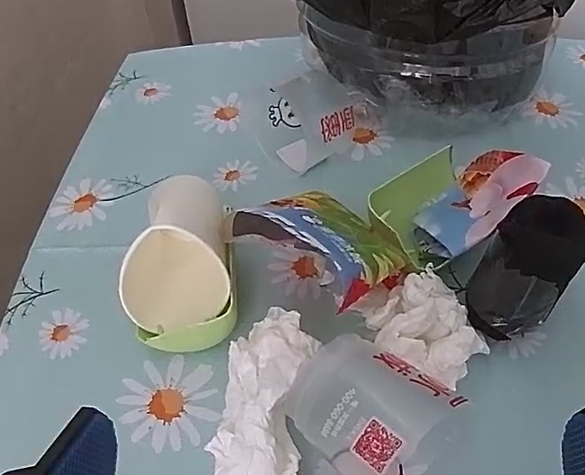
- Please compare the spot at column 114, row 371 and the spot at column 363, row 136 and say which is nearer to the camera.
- the spot at column 114, row 371
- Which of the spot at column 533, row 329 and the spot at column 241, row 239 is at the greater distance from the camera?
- the spot at column 241, row 239
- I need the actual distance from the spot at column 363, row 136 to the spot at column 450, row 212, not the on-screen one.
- 14.2 cm
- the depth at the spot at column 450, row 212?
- 35.4 cm
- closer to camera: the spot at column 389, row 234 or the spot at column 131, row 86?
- the spot at column 389, row 234
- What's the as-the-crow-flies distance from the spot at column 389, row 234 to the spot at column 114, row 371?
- 19.9 cm
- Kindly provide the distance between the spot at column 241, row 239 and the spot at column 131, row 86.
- 27.4 cm
